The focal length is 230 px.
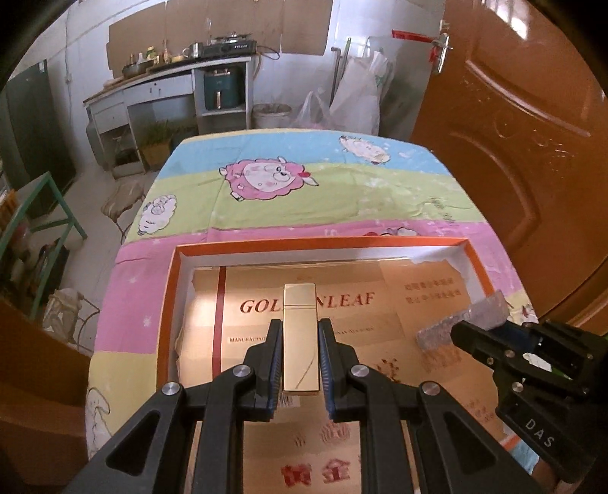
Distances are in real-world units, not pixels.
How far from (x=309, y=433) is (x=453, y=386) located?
128mm

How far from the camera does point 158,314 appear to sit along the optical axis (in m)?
0.174

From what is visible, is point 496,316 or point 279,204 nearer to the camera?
point 496,316

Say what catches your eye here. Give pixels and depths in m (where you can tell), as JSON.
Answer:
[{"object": "brown door", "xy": [513, 114]}, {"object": "orange-rimmed shallow box", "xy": [323, 243], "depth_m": 0.199}, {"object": "grey block", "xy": [464, 315], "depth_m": 0.128}, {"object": "slim gold rectangular case", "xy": [300, 342], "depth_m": 0.106}, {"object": "kitchen counter", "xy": [171, 76]}, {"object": "sheep-print cloth", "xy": [304, 190], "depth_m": 0.286}]

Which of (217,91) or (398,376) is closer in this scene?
(398,376)

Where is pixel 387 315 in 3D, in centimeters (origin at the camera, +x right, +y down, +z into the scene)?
(7.3, 4.3, 18.8)

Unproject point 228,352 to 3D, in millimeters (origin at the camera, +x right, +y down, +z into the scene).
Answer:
(-55, 65, 160)

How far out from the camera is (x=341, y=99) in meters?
1.093

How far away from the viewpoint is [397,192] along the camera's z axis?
0.306 meters

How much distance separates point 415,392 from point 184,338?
0.166 meters

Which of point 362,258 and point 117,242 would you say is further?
point 117,242

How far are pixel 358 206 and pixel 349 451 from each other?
0.840ft

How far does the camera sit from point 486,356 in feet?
0.320

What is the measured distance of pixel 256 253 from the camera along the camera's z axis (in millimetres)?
197

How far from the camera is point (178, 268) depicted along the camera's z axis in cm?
17.8

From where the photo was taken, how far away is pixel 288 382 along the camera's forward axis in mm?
96

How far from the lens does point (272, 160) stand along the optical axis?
12.83 inches

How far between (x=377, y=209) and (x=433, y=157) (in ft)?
0.969
